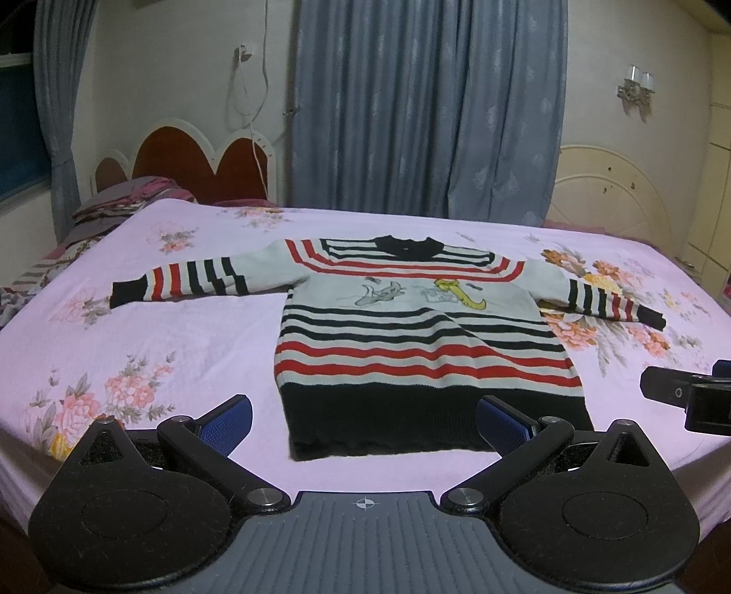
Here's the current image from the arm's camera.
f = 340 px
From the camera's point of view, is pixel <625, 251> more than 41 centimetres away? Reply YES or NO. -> YES.
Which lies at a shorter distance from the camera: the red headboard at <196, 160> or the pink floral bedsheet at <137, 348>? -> The pink floral bedsheet is closest.
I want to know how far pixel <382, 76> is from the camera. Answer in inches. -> It's 59.8 inches away.
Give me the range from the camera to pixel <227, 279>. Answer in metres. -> I'd say 0.558 metres.
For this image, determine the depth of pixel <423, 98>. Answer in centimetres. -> It's 160.4 centimetres away.
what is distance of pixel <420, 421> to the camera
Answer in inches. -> 13.8 inches.
